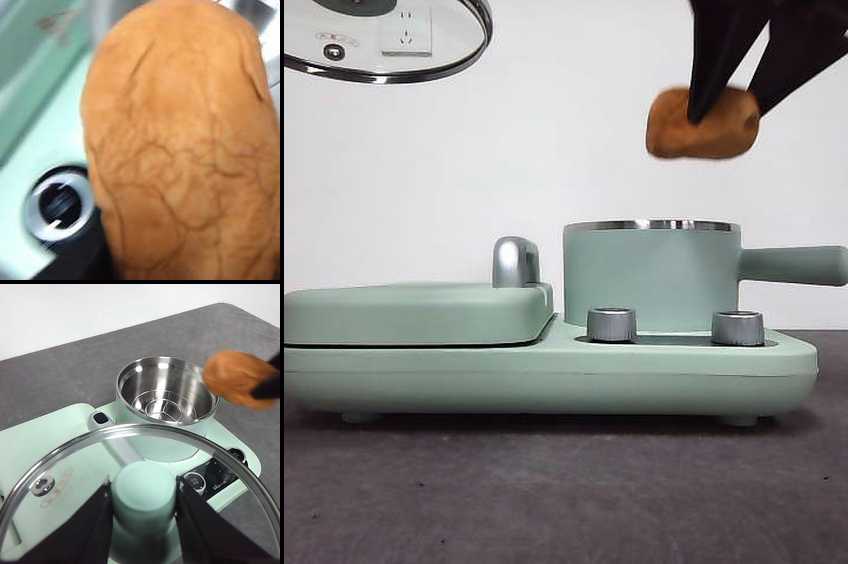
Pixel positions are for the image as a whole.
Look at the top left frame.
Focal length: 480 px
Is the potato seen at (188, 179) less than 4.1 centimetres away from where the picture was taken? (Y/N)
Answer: N
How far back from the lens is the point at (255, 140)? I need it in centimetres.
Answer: 10.2 centimetres
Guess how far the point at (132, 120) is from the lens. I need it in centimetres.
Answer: 10.2 centimetres
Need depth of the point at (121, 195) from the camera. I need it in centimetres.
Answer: 10.2 centimetres
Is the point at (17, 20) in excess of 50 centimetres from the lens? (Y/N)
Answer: N
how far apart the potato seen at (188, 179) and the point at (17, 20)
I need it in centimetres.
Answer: 20.1 centimetres
